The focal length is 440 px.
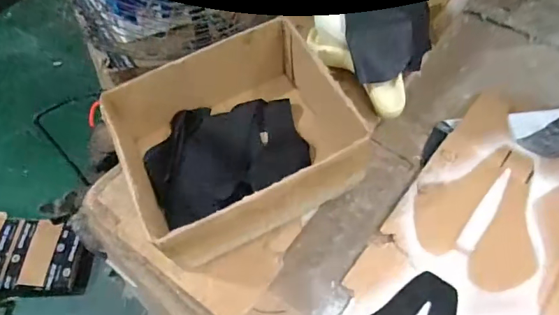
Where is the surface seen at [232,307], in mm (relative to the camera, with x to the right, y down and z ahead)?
(-68, 217, 639)

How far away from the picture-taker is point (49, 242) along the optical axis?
1.491m

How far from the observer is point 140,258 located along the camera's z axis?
2.277 feet

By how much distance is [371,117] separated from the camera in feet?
2.629

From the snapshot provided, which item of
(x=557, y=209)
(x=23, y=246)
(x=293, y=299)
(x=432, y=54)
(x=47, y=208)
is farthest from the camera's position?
(x=23, y=246)

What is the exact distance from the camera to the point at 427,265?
659 millimetres

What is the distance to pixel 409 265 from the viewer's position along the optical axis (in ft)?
2.152

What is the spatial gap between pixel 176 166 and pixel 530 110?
627 millimetres

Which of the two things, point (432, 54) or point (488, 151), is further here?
point (432, 54)

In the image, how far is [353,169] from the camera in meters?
0.654

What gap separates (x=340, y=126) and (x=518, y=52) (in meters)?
0.398

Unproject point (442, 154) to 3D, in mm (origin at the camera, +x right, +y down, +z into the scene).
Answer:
(274, -5, 744)

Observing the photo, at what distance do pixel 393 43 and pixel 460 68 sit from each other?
184 millimetres

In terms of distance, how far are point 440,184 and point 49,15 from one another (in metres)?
2.265

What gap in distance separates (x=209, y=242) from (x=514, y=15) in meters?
0.773

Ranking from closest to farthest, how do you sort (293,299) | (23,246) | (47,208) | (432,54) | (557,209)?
(293,299)
(557,209)
(432,54)
(47,208)
(23,246)

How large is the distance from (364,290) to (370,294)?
1.0 cm

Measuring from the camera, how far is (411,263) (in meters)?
0.657

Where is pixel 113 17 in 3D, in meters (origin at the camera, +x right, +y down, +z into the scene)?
(-0.503, -0.424, 1.344)

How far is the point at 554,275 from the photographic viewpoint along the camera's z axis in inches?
25.70

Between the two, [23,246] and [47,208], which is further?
[23,246]

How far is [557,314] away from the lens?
0.636 metres

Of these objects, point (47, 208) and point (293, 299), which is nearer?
point (293, 299)
